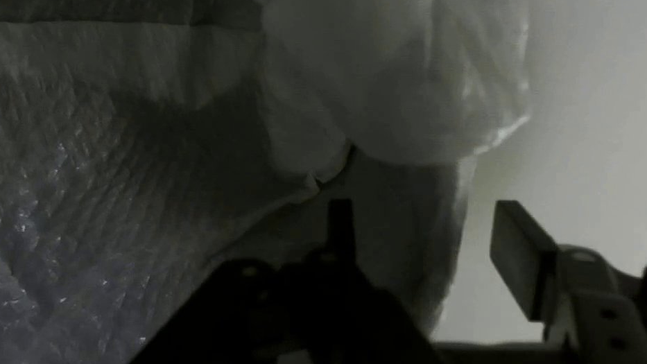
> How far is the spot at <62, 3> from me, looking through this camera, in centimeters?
27.2
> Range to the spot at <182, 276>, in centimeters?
30.2
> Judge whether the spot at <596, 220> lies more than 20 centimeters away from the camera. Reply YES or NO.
YES.
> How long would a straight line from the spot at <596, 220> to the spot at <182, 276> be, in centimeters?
28.4
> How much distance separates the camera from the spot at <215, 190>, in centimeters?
34.7
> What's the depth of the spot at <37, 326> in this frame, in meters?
0.261
